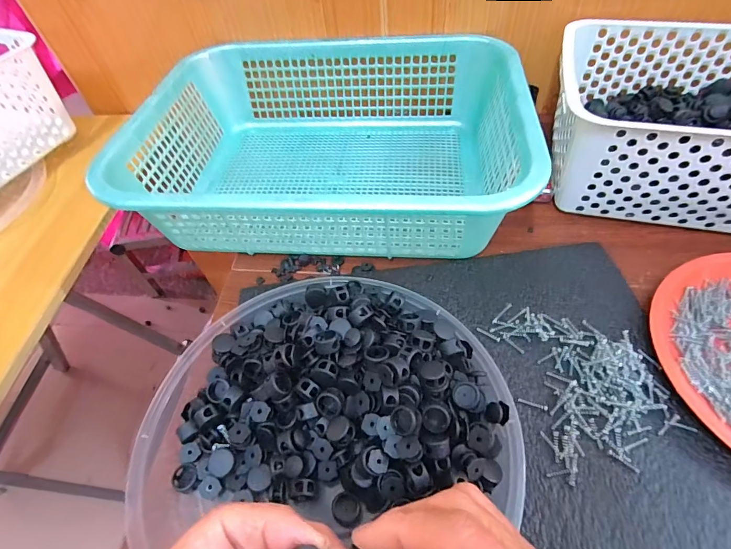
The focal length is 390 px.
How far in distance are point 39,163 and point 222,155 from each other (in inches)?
9.39

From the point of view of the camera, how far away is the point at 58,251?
436 mm

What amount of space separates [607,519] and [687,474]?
0.207 ft

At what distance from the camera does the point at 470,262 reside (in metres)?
0.369

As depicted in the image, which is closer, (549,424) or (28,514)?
(549,424)

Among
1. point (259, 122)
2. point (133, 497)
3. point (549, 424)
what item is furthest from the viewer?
point (259, 122)

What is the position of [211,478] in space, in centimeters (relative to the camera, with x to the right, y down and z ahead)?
(-10.0, 13.3, 25.6)

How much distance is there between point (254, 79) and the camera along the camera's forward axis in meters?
0.517

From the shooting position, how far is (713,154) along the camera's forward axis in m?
0.311

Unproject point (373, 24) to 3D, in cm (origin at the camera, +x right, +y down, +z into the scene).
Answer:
(1.0, -29.8, 47.0)

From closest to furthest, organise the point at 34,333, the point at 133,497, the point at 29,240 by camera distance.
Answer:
the point at 133,497 → the point at 34,333 → the point at 29,240

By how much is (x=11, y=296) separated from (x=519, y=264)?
0.502 m

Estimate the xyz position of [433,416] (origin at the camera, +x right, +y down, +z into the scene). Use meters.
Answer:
(0.043, 0.089, 0.247)

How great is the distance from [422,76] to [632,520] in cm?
47.5

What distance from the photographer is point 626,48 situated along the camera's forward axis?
0.435 meters

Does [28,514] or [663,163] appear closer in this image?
[663,163]

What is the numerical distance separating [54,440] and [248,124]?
918 millimetres

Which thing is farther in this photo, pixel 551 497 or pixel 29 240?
pixel 29 240

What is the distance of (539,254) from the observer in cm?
36.9

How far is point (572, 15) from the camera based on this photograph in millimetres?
434

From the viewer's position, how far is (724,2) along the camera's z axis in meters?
0.414

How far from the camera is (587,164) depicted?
355mm

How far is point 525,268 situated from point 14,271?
1.697ft
